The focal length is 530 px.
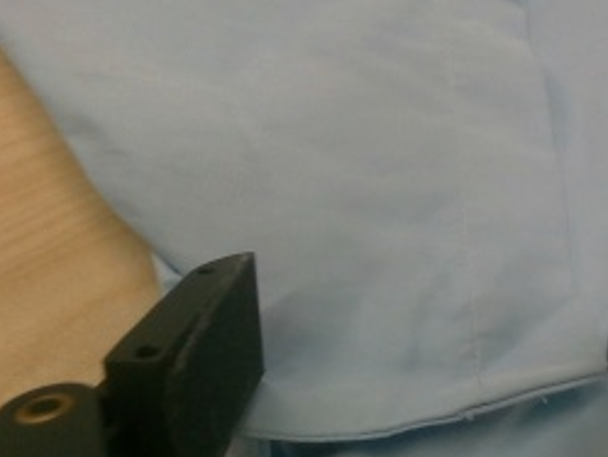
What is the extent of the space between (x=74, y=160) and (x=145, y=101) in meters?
0.03

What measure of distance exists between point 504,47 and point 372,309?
113 millimetres

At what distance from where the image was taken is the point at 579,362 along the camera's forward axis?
0.10 m

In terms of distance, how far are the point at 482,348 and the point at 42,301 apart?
10.2 centimetres

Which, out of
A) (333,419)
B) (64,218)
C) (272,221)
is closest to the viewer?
(333,419)

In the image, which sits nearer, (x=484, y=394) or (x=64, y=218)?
(x=484, y=394)

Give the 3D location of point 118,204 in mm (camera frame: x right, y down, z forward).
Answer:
(-42, -5, 131)

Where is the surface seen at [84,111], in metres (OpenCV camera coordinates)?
(-0.057, -0.031, 0.151)

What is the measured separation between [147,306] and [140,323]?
0.186ft

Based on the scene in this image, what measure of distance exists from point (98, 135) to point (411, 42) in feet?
0.33

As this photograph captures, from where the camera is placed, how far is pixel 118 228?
14.3cm

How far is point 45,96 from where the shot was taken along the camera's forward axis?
15.7 centimetres

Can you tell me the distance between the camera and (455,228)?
0.13m

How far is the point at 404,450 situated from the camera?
9.2 cm

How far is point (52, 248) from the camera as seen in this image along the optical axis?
14.1 cm

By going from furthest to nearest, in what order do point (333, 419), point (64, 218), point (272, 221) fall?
point (64, 218) > point (272, 221) > point (333, 419)

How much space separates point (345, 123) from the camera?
15.5cm

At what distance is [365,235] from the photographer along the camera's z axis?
122 millimetres

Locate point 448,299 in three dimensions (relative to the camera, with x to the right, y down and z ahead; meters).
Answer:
(0.034, 0.017, 0.121)

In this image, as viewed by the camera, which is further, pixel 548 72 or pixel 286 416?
pixel 548 72

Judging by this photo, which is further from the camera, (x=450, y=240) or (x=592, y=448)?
(x=450, y=240)

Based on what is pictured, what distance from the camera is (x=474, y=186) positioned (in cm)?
14.2

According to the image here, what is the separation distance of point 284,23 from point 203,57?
0.098 ft
